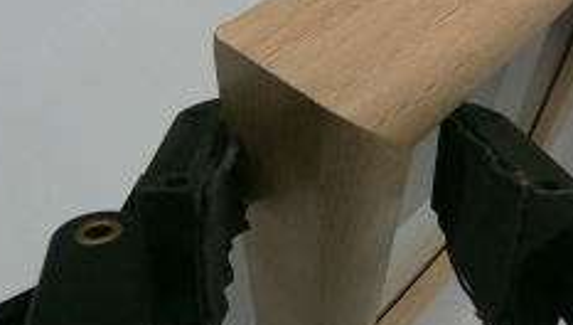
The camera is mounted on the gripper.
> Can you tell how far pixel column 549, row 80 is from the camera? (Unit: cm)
About 13.7cm.
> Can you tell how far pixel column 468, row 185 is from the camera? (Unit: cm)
About 7.8cm.
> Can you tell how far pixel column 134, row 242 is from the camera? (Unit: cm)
About 6.4cm.
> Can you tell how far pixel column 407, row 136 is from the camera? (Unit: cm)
About 7.1cm.
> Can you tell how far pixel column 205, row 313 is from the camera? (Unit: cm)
About 7.7cm.
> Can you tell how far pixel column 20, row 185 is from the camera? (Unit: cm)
About 20.2cm.
